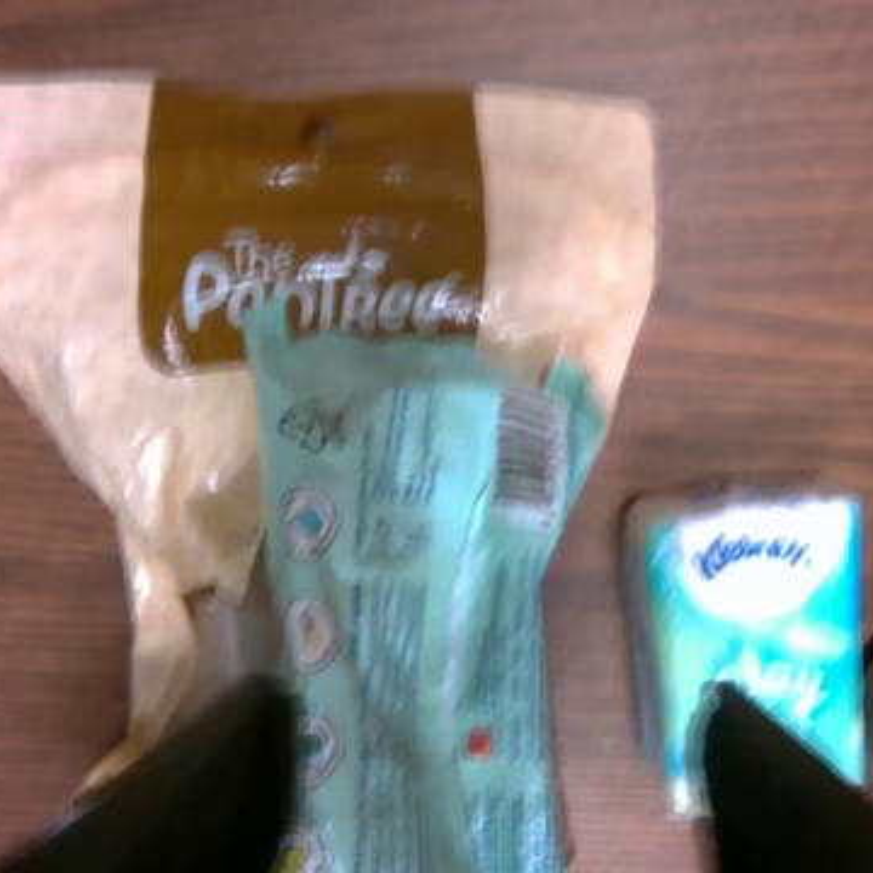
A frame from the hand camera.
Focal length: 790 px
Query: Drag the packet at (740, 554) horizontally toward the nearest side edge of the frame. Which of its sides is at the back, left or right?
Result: Left
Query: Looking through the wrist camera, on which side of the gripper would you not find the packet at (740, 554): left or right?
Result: Left
